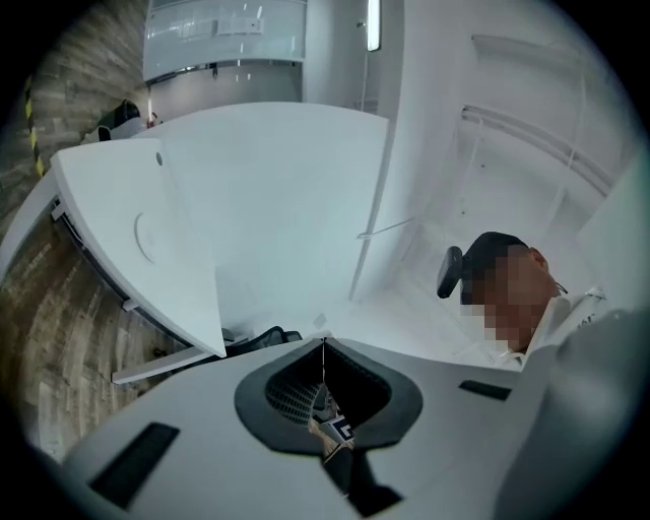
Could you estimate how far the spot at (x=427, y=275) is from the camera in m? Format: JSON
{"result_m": 1.93}
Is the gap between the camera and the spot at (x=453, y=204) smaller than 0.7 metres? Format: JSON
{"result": false}
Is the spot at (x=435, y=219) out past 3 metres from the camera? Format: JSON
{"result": false}
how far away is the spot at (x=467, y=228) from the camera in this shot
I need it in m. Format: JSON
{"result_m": 1.38}
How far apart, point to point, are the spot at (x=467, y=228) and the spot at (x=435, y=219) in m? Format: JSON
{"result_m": 0.41}
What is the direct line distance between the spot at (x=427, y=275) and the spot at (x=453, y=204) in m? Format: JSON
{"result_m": 1.00}
